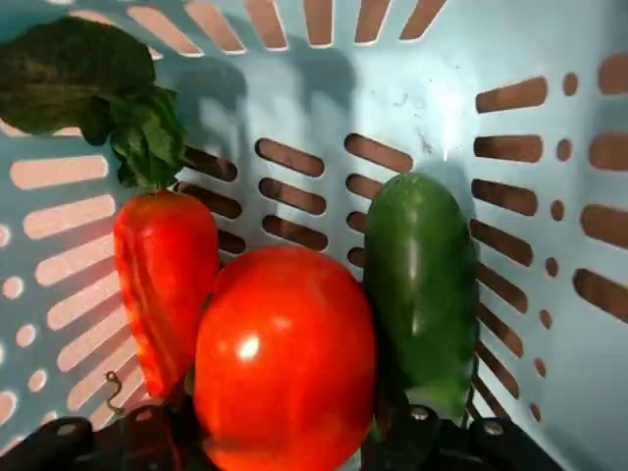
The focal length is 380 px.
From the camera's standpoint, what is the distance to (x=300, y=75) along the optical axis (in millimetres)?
165

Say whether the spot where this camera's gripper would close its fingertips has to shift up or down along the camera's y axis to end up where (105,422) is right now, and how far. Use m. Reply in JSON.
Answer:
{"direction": "down", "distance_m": 0.020}

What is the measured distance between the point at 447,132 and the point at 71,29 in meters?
0.143

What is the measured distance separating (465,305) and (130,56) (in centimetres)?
15.4

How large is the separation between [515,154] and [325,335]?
0.290ft

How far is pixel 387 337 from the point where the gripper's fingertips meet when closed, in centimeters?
4.0

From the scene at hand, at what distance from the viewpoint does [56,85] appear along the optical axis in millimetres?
115

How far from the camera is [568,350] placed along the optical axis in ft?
0.356

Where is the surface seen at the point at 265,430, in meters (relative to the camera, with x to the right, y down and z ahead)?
(-0.015, 0.059, 0.116)

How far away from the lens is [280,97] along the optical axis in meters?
0.168

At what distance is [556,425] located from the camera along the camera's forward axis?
116mm

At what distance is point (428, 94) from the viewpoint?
0.165m

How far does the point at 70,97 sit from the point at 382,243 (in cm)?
12.4

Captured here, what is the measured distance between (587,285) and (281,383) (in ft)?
0.293

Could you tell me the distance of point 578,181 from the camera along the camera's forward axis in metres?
0.100

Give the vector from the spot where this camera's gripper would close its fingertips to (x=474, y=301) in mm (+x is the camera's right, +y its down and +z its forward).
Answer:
(75, -28, 3)

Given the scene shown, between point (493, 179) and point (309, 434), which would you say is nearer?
point (309, 434)

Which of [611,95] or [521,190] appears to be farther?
[521,190]

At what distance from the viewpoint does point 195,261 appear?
0.153m

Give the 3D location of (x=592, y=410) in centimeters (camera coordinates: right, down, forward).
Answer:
(7.4, 4.6, 10.1)

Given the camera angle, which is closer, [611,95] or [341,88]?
[611,95]

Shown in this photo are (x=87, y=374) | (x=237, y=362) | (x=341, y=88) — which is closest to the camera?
(x=237, y=362)

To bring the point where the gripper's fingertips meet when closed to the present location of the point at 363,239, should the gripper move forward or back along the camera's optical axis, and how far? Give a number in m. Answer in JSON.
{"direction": "forward", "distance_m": 0.030}

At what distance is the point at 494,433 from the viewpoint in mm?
96

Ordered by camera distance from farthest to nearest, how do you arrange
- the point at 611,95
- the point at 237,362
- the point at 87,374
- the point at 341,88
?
the point at 341,88 → the point at 87,374 → the point at 237,362 → the point at 611,95

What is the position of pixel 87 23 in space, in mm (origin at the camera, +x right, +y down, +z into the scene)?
(-67, -63, 111)

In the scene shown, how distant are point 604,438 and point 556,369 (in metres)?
0.020
